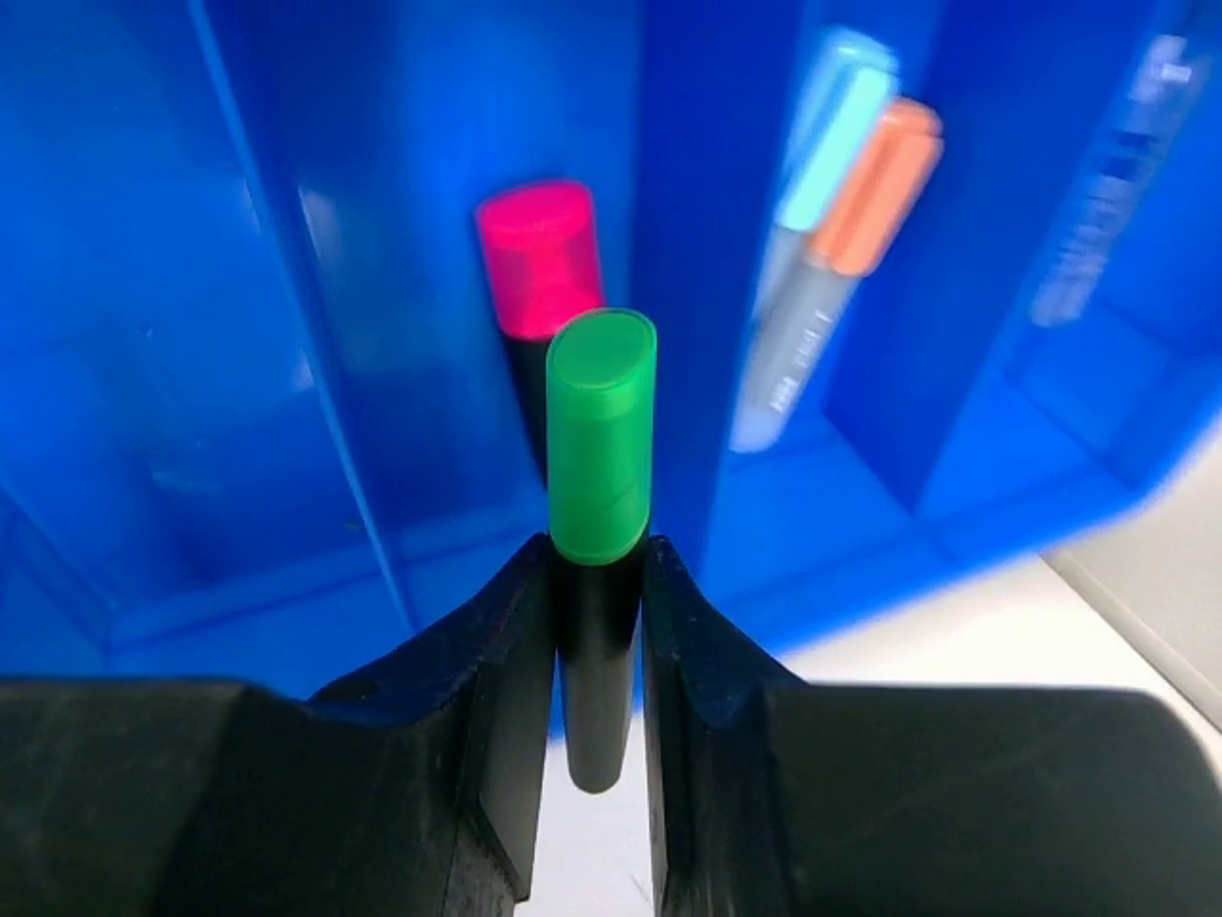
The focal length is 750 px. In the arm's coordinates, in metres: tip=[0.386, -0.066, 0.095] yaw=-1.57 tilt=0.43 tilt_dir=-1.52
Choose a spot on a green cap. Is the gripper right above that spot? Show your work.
Green cap: at (602, 430)
Where the gripper would land: (481, 319)
Gap right in the image ≈ -0.003 m
Gap up in the image ≈ 0.048 m, after correcting for the viewing angle (in raw pixels, the point is below the landing spot)
Image right, in the arm's axes = (cos(yaw), sin(yaw)) = (cos(-1.57), sin(-1.57)) = (0.001, -1.000)
Image up, in the arm's axes = (-sin(yaw), cos(yaw)) = (1.000, 0.001)
Move = gap right * image right + gap up * image up = -0.003 * (0.001, -1.000) + 0.048 * (1.000, 0.001) = (0.048, 0.003) m
New position = tip + move = (0.386, -0.066) + (0.048, 0.003) = (0.434, -0.063) m
Length of the move = sqrt(0.048^2 + 0.003^2) = 0.048 m
Lined up (within 0.02 m)? 0.048 >= 0.02, so no
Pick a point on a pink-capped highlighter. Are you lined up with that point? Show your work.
Pink-capped highlighter: at (535, 258)
Where the gripper would land: (481, 319)
Gap right in the image ≈ 0.012 m
Gap up in the image ≈ 0.026 m
Image right, in the arm's axes = (cos(yaw), sin(yaw)) = (cos(-1.57), sin(-1.57)) = (0.001, -1.000)
Image up, in the arm's axes = (-sin(yaw), cos(yaw)) = (1.000, 0.001)
Move = gap right * image right + gap up * image up = 0.012 * (0.001, -1.000) + 0.026 * (1.000, 0.001) = (0.026, -0.012) m
New position = tip + move = (0.386, -0.066) + (0.026, -0.012) = (0.412, -0.078) m
Length of the move = sqrt(0.026^2 + (-0.012)^2) = 0.029 m
Lined up (within 0.02 m)? 0.029 >= 0.02, so no
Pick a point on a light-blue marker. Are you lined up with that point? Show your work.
Light-blue marker: at (835, 119)
Where the gripper would land: (481, 319)
Gap right in the image ≈ 0.086 m
Gap up in the image ≈ 0.046 m
Image right, in the arm's axes = (cos(yaw), sin(yaw)) = (cos(-1.57), sin(-1.57)) = (0.001, -1.000)
Image up, in the arm's axes = (-sin(yaw), cos(yaw)) = (1.000, 0.001)
Move = gap right * image right + gap up * image up = 0.086 * (0.001, -1.000) + 0.046 * (1.000, 0.001) = (0.046, -0.086) m
New position = tip + move = (0.386, -0.066) + (0.046, -0.086) = (0.432, -0.152) m
Length of the move = sqrt(0.046^2 + (-0.086)^2) = 0.098 m
Lined up (within 0.02 m)? 0.098 >= 0.02, so no
